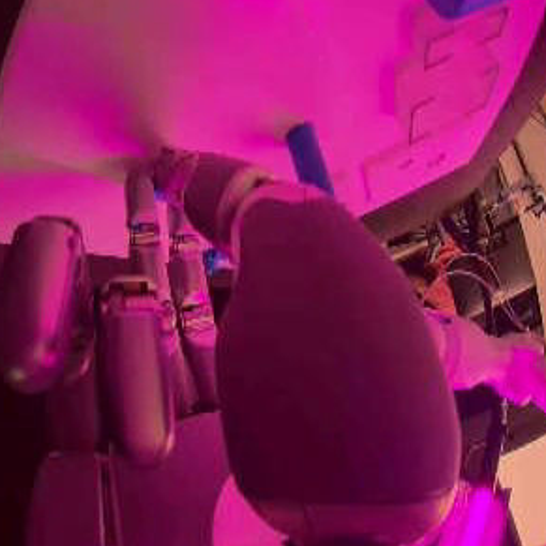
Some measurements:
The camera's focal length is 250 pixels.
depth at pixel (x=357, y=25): 0.088 m
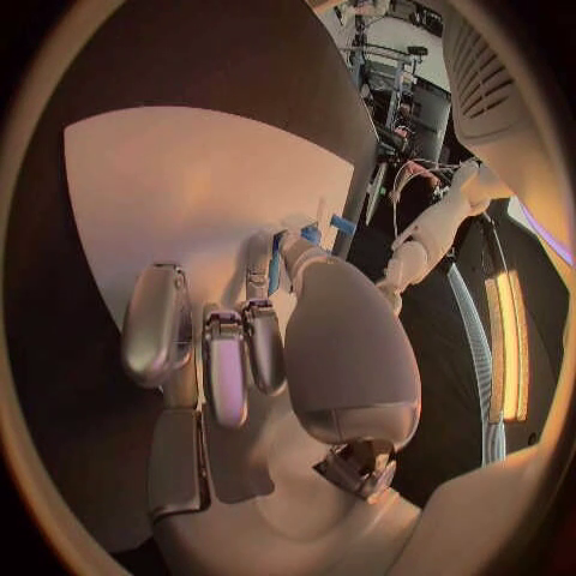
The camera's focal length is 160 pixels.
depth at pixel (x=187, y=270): 0.085 m
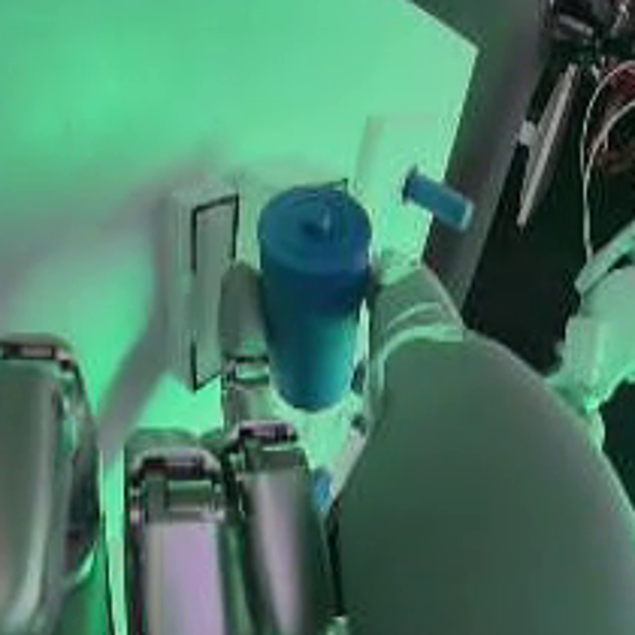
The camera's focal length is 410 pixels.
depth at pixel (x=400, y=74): 0.199 m
